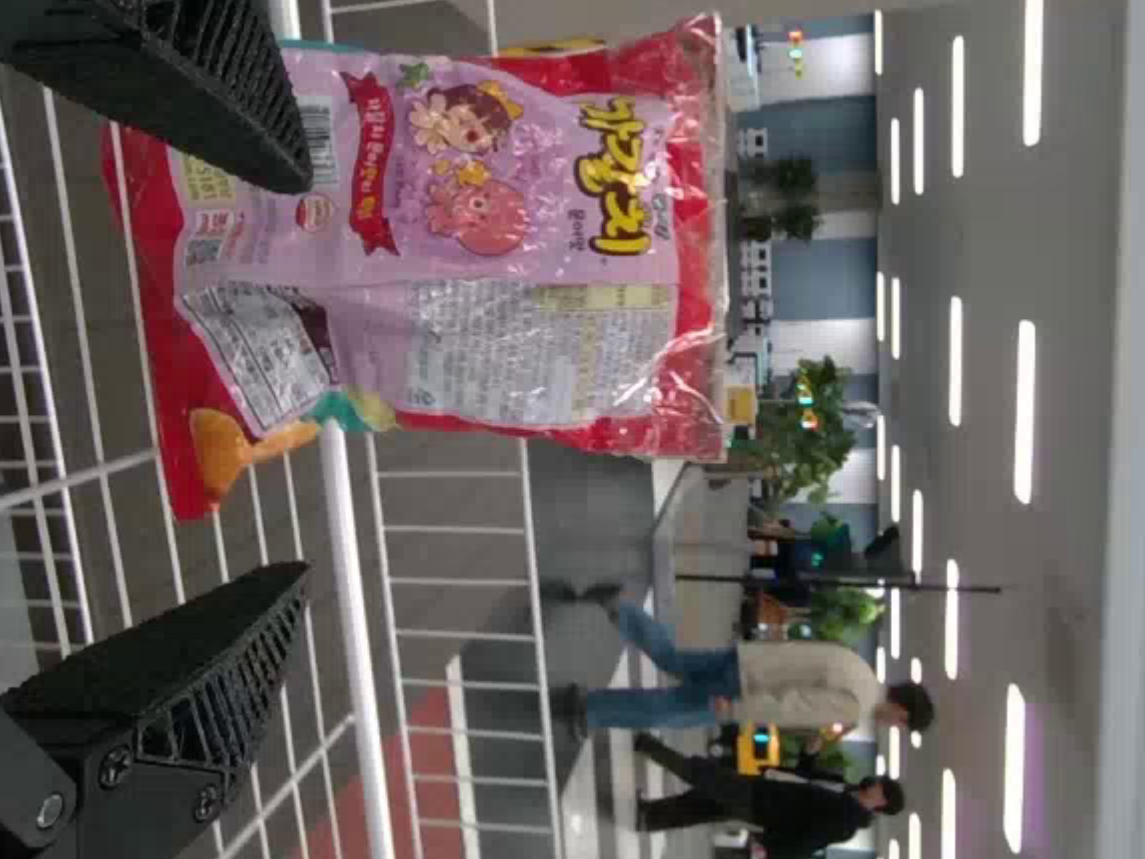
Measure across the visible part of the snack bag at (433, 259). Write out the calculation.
True size ≈ 21.0 cm
Edge pixels: (143, 292), (723, 228)
Size in the image = √((723 - 143)² + (292 - 228)²) = 584 px
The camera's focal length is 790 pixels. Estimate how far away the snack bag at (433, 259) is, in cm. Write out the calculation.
Distance from the camera = focal length · true size / size in the image = 790 · 21.0 / 584 = 28.4 cm
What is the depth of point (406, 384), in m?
0.287
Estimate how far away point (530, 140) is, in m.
0.272
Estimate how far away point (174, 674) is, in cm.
12.7
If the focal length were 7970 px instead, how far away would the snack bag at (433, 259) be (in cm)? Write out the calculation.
Distance from the camera = focal length · true size / size in the image = 7970 · 21.0 / 584 = 286.6 cm
